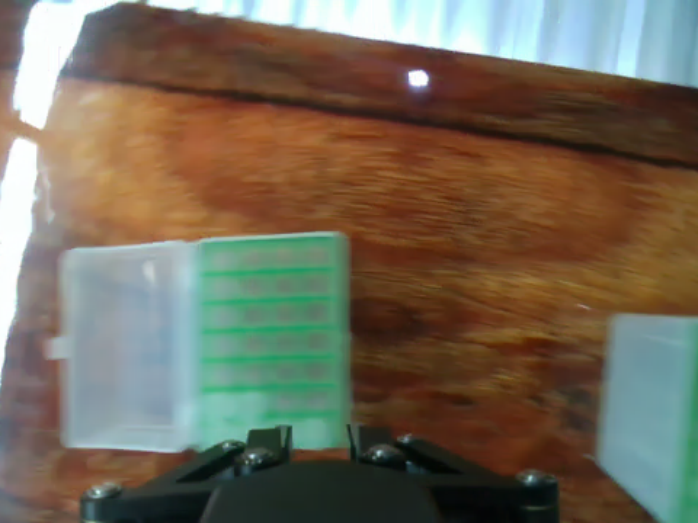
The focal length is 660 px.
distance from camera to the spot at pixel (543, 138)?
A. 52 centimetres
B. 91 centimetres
A. 52 centimetres
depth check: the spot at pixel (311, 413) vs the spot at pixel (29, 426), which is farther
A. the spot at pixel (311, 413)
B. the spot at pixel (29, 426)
B. the spot at pixel (29, 426)
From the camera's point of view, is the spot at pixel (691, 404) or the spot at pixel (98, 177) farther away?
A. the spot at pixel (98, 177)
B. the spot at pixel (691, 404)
A. the spot at pixel (98, 177)
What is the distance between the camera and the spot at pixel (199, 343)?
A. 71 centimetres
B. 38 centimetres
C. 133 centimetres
B. 38 centimetres
